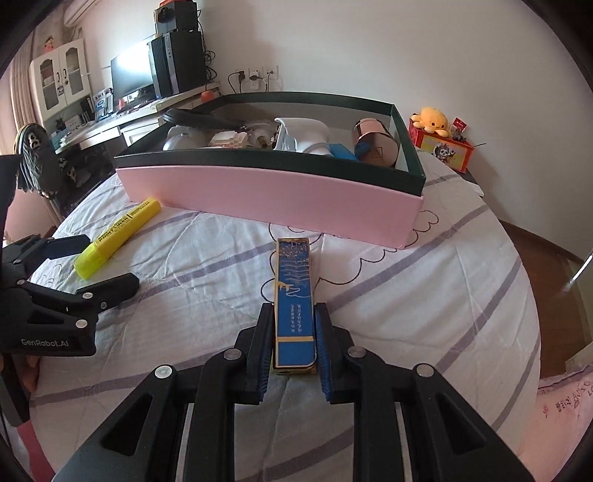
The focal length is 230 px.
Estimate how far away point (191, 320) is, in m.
0.12
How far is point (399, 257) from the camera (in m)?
0.14
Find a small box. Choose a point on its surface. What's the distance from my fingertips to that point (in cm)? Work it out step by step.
Where the fingertips would meet: pixel (294, 317), depth ≈ 12.9 cm
Small box: pixel (295, 353), depth ≈ 9.1 cm
Forward = object depth − fingertip depth = 9.1 − 12.9 = -3.8 cm
Right of the fingertips ≈ 0.0 cm
Down from the fingertips ≈ 0.6 cm
Straight-line distance = √(forward² + right² + down²) = √((-3.8)² + 0.0² + 0.6²) = 3.8 cm
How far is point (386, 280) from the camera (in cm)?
13.3
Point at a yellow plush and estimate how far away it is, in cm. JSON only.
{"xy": [431, 119], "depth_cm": 77.5}
